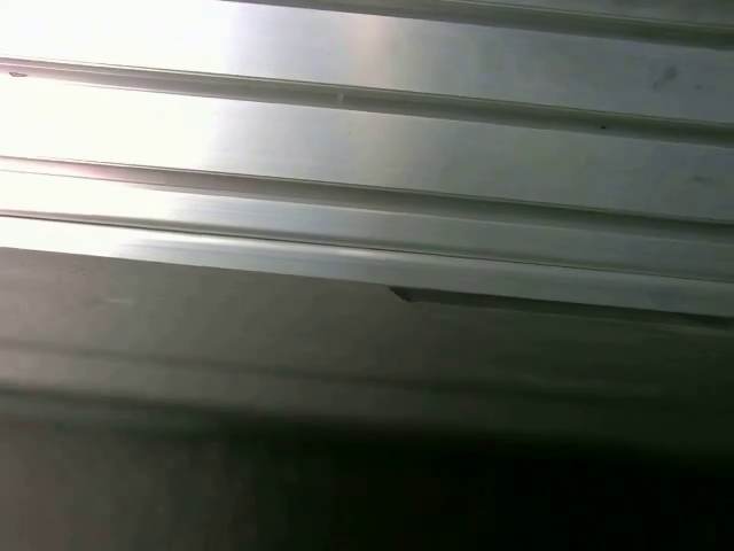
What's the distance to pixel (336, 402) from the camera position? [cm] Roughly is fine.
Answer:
17
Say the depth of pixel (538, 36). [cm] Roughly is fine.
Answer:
19
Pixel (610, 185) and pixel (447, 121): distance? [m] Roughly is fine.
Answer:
0.08
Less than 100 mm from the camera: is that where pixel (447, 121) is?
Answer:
no
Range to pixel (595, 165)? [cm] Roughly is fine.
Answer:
19
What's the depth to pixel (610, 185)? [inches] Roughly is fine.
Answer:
8
